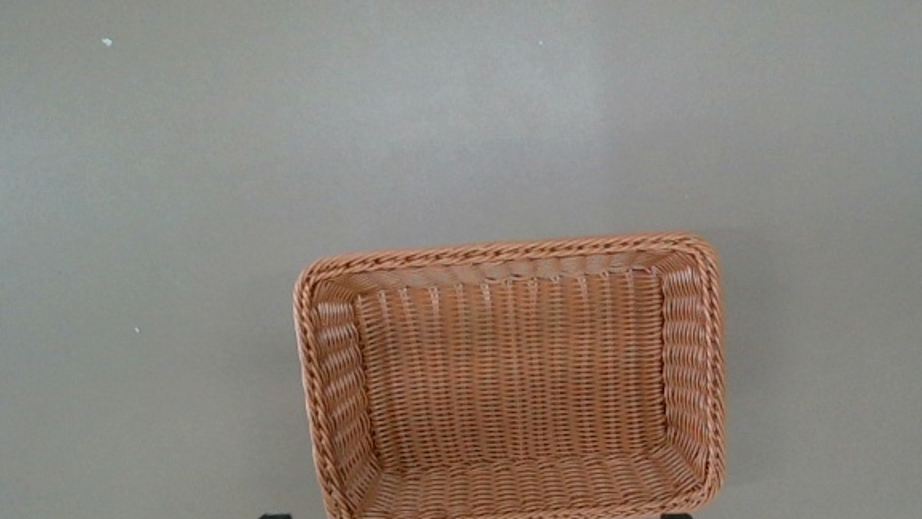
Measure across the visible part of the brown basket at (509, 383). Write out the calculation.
True span ≈ 34.1 cm
Edge pixels: (308, 400), (721, 367)
Apparent span = √((721 - 308)² + (400 - 367)²) = 414 px
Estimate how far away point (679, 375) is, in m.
0.56
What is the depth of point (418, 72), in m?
0.52
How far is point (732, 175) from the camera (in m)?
0.55
